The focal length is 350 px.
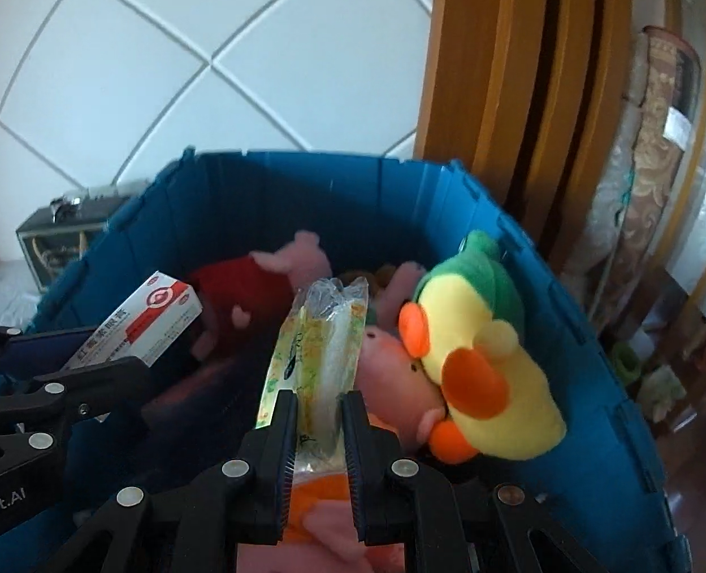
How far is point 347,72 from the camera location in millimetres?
540

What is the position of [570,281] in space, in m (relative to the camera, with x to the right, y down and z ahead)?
(0.591, -0.021, 0.821)

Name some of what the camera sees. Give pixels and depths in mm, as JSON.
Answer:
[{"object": "yellow-green tissue packet", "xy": [321, 354], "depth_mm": 134}, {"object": "bin", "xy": [609, 416], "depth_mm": 150}]

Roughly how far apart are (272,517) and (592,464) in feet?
0.632

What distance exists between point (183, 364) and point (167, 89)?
1.689 feet

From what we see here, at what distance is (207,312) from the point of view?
0.308m

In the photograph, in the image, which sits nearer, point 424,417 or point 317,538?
point 317,538

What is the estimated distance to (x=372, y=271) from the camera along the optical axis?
0.484m

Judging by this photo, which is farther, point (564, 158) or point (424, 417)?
point (564, 158)

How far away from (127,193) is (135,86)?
0.722 feet

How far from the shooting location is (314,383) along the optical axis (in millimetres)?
126

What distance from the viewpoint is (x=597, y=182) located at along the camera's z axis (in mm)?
650

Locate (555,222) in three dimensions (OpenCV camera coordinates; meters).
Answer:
(0.483, -0.158, 0.724)

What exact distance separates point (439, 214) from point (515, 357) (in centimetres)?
27.0

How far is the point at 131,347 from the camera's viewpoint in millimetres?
134

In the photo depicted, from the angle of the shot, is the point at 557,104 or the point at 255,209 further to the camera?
the point at 557,104

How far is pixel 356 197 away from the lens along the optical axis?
0.435 meters

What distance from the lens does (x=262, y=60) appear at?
1.671 ft
